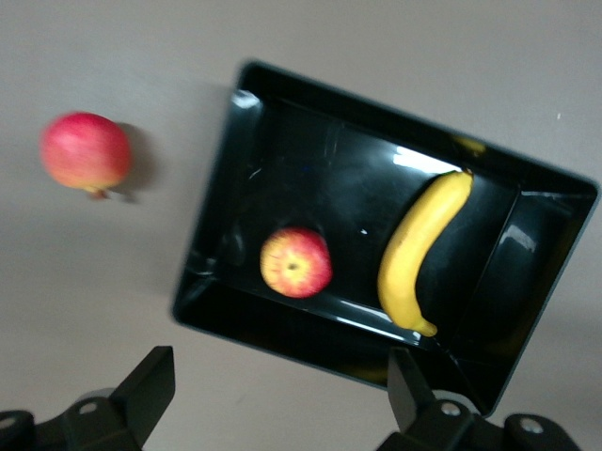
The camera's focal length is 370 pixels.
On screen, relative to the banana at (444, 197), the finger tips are lower.
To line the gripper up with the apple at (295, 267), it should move 0.2 centimetres right and 0.9 centimetres up.
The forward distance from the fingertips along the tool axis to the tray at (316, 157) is 24.8 centimetres.
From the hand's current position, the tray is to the right.
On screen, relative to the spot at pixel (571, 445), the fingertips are higher.
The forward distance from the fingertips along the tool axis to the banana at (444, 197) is 21.0 centimetres.
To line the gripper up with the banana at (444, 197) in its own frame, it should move 15.1 centimetres right and 7.6 centimetres up.
